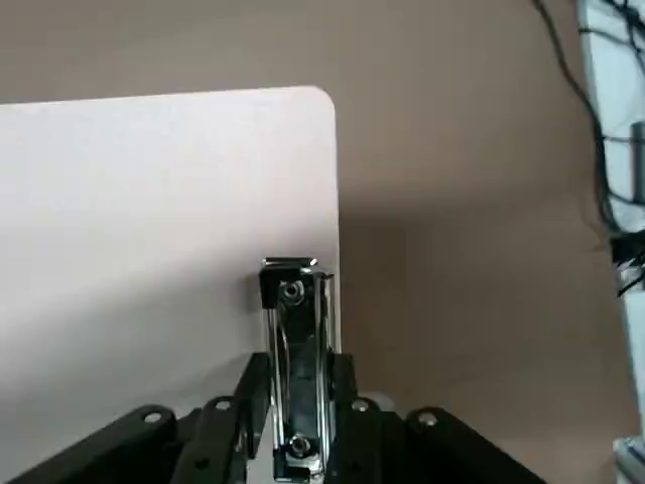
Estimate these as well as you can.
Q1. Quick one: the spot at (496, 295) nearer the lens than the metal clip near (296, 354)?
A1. nope

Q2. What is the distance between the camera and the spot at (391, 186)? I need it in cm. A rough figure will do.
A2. around 48 cm

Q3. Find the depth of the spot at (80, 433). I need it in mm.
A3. around 208 mm

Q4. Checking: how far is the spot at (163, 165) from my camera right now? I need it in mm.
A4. around 176 mm

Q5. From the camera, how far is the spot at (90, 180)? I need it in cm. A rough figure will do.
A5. around 18 cm

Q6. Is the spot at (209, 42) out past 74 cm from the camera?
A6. nope

